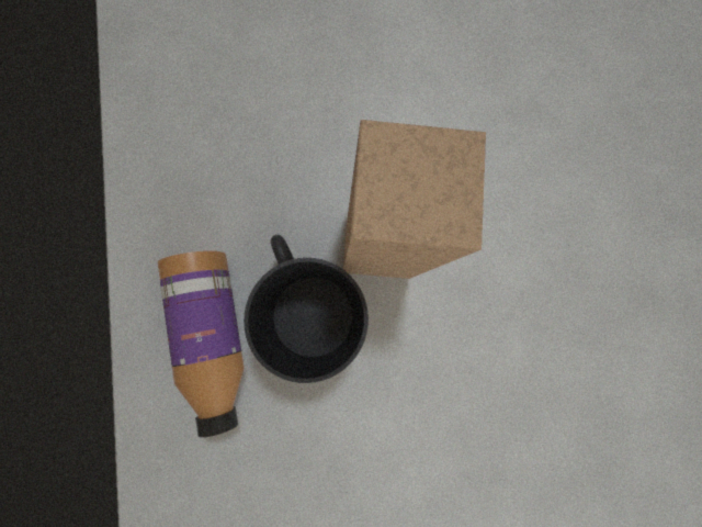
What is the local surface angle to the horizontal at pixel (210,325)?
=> Around 30°
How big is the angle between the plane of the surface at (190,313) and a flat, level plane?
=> Around 3°
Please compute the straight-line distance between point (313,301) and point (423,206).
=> Around 17.8 cm
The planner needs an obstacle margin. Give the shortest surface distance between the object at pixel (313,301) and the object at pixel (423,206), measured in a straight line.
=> Around 0.5 cm
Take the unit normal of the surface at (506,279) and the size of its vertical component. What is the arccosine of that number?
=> Around 0°
